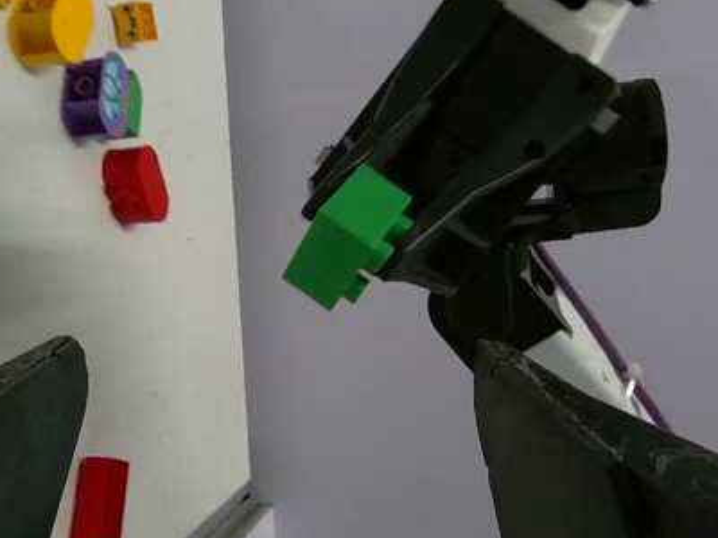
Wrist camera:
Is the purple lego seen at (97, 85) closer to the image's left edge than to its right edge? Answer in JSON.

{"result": "yes"}

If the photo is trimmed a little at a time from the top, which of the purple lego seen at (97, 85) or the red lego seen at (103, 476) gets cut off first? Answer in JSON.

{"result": "the purple lego"}

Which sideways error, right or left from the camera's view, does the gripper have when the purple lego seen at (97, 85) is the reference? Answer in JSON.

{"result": "right"}

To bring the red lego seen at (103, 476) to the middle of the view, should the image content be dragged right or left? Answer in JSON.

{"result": "right"}

